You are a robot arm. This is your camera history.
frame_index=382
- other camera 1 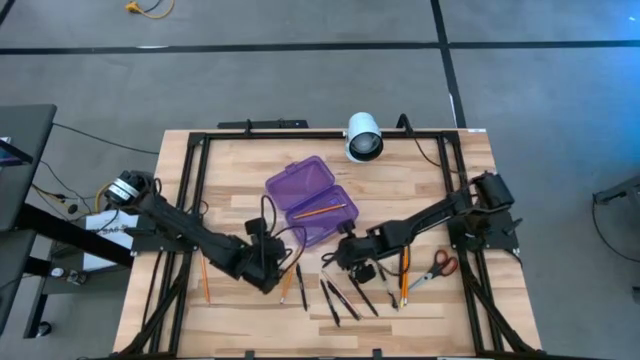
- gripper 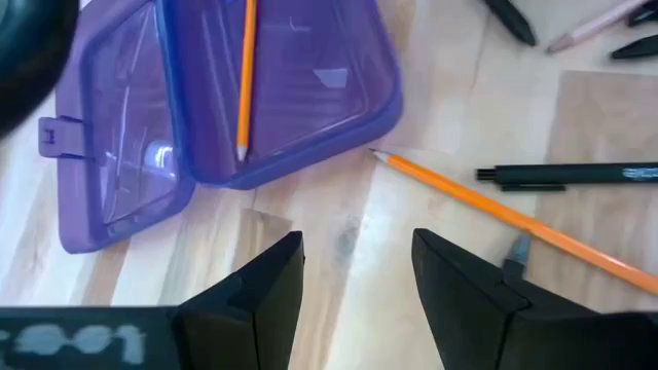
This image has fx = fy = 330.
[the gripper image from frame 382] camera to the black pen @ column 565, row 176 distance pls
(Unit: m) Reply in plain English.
That's 0.163 m.
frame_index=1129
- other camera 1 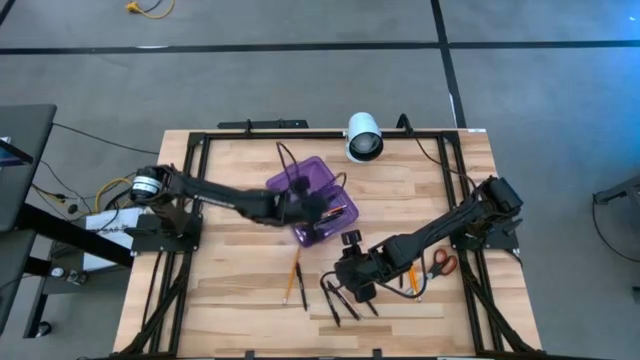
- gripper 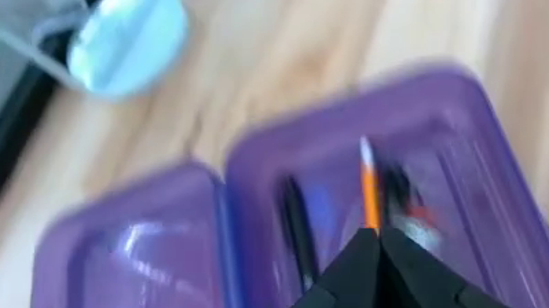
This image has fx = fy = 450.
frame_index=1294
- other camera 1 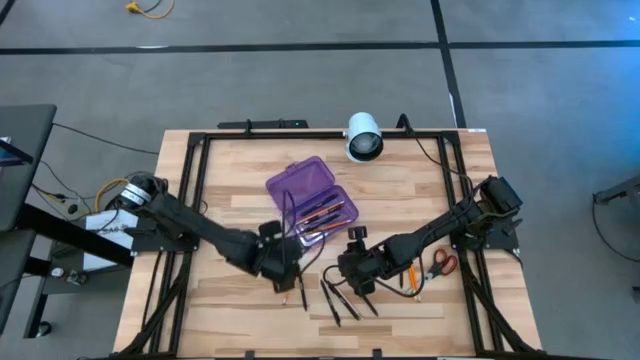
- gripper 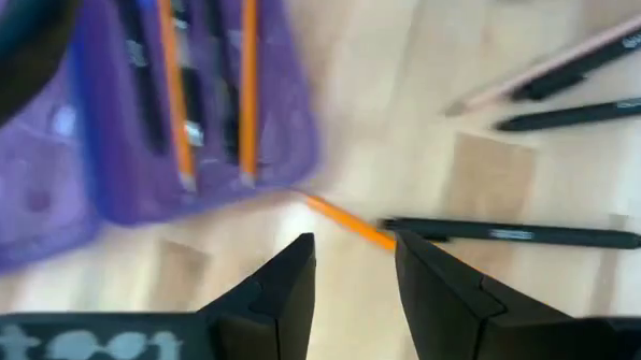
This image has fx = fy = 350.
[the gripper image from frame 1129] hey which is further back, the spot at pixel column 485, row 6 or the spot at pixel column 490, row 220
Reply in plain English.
That's the spot at pixel column 485, row 6.
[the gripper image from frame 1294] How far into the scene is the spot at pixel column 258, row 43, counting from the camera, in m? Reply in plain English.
Approximately 0.236 m.
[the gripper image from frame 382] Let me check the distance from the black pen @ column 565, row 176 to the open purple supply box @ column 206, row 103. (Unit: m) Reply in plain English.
Roughly 0.227 m.
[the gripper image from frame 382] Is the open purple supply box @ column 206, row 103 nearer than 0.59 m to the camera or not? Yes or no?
yes
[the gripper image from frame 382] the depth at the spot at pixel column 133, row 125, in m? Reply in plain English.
Depth: 0.283 m.
